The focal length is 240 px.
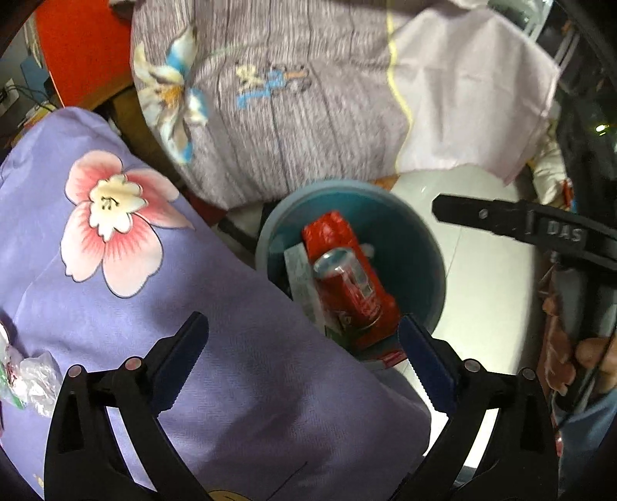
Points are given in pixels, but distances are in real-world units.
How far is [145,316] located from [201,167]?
35.4 cm

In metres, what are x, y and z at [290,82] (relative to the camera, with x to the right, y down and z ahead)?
(-0.017, -0.260, 0.300)

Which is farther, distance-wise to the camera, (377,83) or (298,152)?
(377,83)

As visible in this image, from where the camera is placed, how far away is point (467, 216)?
116 millimetres

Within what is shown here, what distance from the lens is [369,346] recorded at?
0.266 metres

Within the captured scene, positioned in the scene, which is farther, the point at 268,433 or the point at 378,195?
the point at 378,195

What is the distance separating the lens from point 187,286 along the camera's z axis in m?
0.146

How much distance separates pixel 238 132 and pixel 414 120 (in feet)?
1.062

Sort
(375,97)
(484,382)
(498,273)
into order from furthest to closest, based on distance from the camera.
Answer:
(498,273) → (375,97) → (484,382)

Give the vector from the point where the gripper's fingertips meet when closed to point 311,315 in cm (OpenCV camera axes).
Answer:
(1.2, 4.2, 14.3)

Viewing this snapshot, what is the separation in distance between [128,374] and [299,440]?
0.381 feet

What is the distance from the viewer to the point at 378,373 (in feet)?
0.686

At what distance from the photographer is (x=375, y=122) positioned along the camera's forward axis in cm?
30.9

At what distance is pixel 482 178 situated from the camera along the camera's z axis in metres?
1.081

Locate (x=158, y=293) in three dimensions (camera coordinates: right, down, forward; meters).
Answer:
(-0.098, 0.030, 0.140)

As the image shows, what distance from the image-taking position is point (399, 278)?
0.343 metres

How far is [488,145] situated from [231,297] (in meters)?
0.630

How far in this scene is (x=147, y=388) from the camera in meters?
0.056

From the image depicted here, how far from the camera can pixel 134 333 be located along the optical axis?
0.420 feet

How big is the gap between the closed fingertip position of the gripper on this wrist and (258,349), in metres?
0.041

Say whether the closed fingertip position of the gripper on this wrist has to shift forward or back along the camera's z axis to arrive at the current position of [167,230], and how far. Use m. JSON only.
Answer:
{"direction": "forward", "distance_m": 0.023}

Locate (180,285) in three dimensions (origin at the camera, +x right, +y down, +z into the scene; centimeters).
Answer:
(-8.2, 2.4, 14.4)

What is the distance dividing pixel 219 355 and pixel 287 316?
0.181 ft

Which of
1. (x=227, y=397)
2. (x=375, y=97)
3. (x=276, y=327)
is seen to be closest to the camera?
(x=227, y=397)

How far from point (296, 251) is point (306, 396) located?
0.761ft

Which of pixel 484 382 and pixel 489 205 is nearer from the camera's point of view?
pixel 484 382

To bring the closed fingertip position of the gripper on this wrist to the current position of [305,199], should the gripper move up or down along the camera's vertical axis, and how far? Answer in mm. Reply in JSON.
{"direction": "up", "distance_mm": 97}
